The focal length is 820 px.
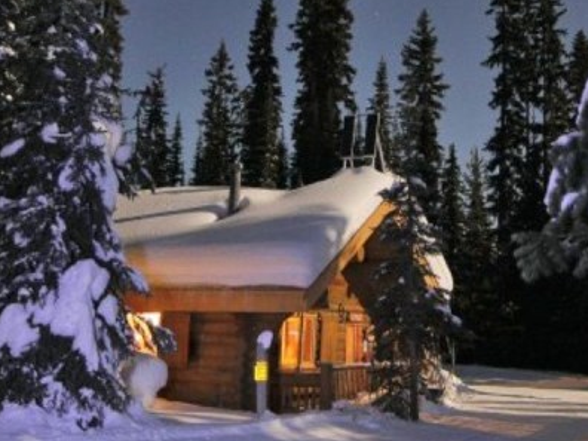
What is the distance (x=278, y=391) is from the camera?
19.8m

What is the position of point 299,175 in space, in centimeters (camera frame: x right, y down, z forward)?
(28, -236, 4322)

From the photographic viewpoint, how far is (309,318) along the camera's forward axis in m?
22.6

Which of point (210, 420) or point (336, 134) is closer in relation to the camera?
point (210, 420)

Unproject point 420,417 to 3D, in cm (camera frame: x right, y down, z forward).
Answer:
(297, 460, 1920)

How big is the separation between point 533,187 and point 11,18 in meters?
36.8

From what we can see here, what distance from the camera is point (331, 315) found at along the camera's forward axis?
76.6 ft

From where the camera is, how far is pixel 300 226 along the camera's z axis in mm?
20232

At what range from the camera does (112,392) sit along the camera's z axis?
14.0m

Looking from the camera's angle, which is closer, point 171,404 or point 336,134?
point 171,404

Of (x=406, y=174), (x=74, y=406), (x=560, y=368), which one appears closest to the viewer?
(x=74, y=406)

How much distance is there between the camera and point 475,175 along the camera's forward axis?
5932 centimetres

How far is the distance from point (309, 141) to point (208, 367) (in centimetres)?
3007

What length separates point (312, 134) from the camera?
1927 inches

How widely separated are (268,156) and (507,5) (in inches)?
767

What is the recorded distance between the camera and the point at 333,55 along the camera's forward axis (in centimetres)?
5004

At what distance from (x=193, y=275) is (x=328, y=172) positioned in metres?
27.7

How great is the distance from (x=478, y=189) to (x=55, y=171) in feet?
148

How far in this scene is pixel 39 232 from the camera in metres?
14.2

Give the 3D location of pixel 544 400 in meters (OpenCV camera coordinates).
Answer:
(8.27, 5.93, 27.00)

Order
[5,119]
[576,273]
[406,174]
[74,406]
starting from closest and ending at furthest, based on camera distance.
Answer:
[576,273], [74,406], [5,119], [406,174]

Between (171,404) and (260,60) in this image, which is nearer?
(171,404)

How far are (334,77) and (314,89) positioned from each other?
4.82 feet
